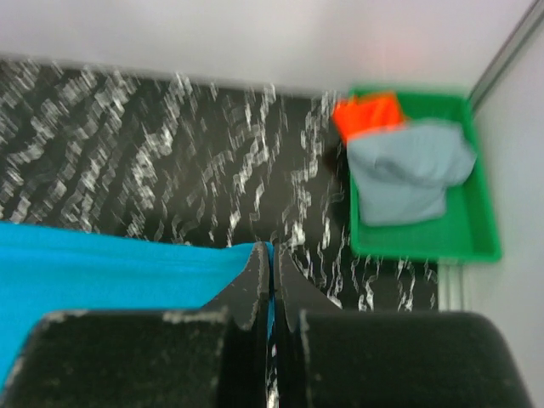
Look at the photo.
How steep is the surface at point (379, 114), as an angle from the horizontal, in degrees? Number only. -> 16
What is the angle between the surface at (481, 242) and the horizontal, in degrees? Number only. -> 86
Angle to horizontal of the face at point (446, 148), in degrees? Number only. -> 10
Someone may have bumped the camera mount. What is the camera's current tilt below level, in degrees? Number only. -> 65
